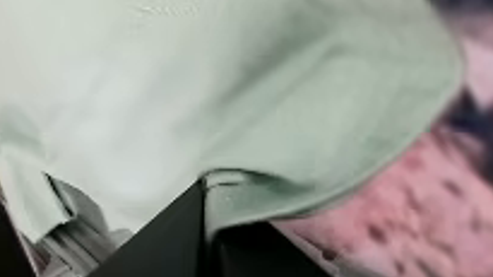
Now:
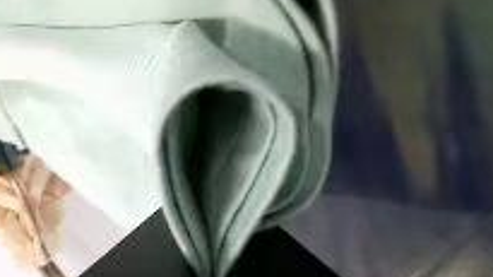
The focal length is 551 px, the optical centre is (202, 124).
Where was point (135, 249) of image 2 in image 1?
on the gripper
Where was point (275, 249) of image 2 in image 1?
on the gripper
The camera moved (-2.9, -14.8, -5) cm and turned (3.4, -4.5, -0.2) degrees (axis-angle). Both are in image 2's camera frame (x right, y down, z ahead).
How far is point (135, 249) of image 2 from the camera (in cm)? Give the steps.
Match in image 1: it moves with the camera, so can't triangulate
Depth ≈ 12.1 cm
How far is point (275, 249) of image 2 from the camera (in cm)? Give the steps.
Match in image 1: it moves with the camera, so can't triangulate
Depth ≈ 12.3 cm
